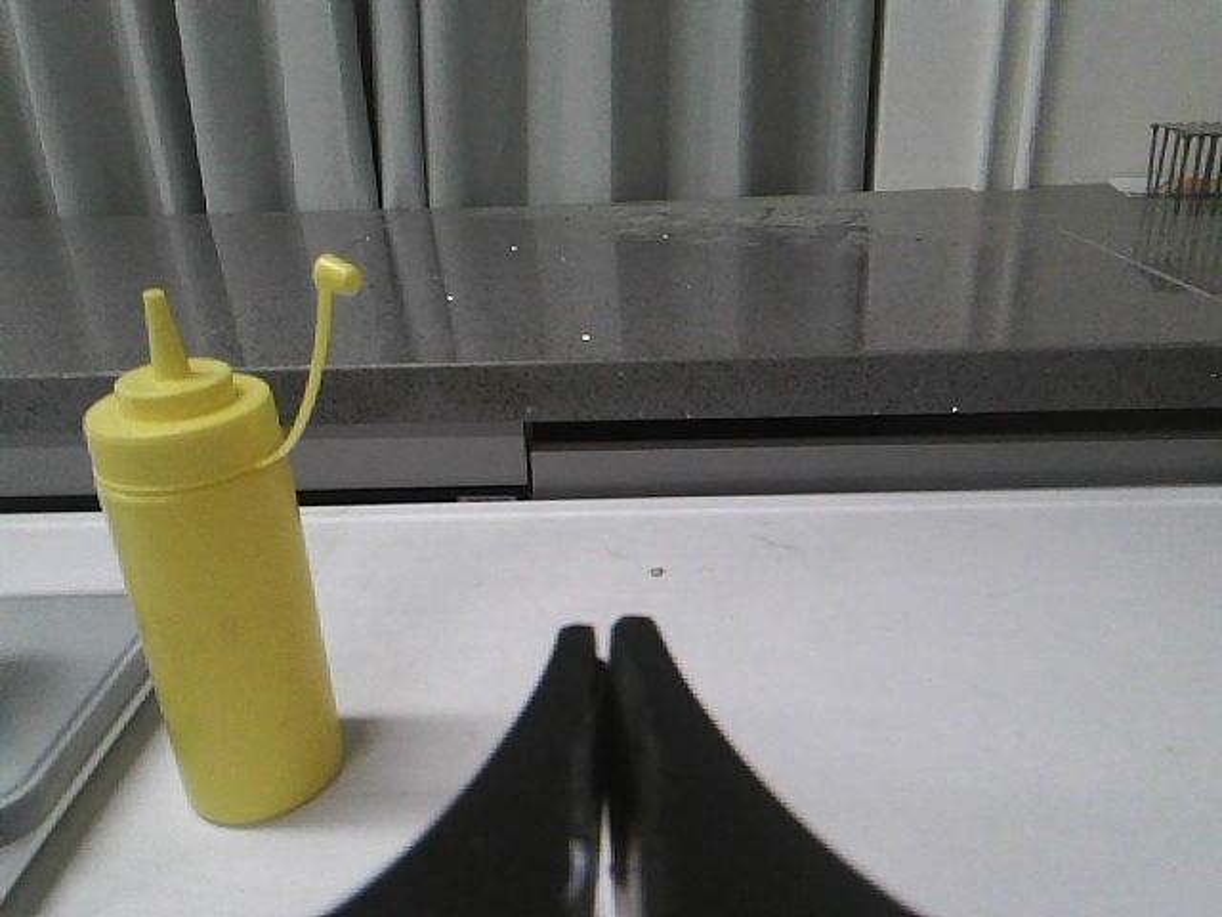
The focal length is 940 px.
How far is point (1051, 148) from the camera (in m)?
1.096
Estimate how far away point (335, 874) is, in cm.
34.4
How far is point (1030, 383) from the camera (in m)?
0.557
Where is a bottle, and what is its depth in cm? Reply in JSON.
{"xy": [188, 447], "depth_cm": 31.0}
